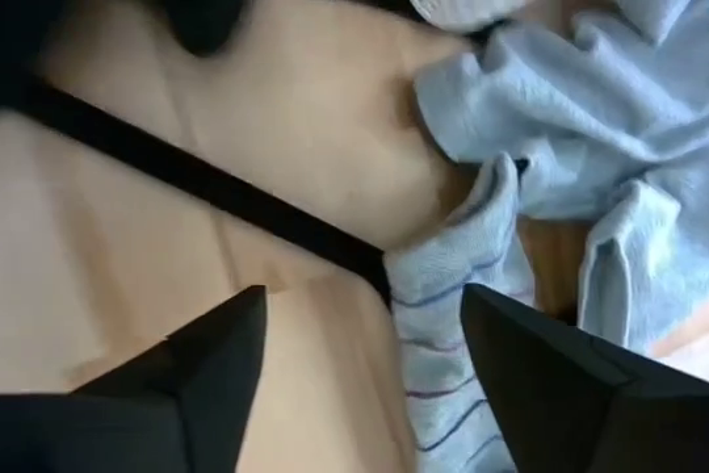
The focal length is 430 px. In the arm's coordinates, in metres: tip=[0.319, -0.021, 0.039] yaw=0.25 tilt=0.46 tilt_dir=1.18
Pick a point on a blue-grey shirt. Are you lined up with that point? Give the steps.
Blue-grey shirt: at (626, 145)
Going straight down, the gripper lands at: (322, 287)
Gap right in the image ≈ 0.121 m
Gap up in the image ≈ 0.057 m
Image right, in the arm's axes = (cos(yaw), sin(yaw)) = (cos(0.25), sin(0.25)) = (0.969, 0.247)
Image up, in the arm's axes = (-sin(yaw), cos(yaw)) = (-0.247, 0.969)
Move = gap right · image right + gap up · image up = 0.121 · (0.969, 0.247) + 0.057 · (-0.247, 0.969) = (0.103, 0.085) m
Target = tip + move = (0.319, -0.021) + (0.103, 0.085) = (0.422, 0.064) m
Length of the move = √(0.103² + 0.085²) = 0.134 m
Lined up (within 0.02 m)? 0.134 ≥ 0.02, so no
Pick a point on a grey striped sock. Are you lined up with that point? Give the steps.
Grey striped sock: at (443, 327)
Going straight down, the gripper lands at: (322, 287)
Gap right in the image ≈ 0.043 m
Gap up in the image ≈ -0.015 m
Image right, in the arm's axes = (cos(yaw), sin(yaw)) = (cos(0.25), sin(0.25)) = (0.969, 0.247)
Image up, in the arm's axes = (-sin(yaw), cos(yaw)) = (-0.247, 0.969)
Move = gap right · image right + gap up · image up = 0.043 · (0.969, 0.247) + (-0.015) · (-0.247, 0.969) = (0.045, -0.004) m
Target = tip + move = (0.319, -0.021) + (0.045, -0.004) = (0.364, -0.025) m
Length of the move = √(0.045² + (-0.004)²) = 0.045 m
Lined up (within 0.02 m)? 0.045 ≥ 0.02, so no
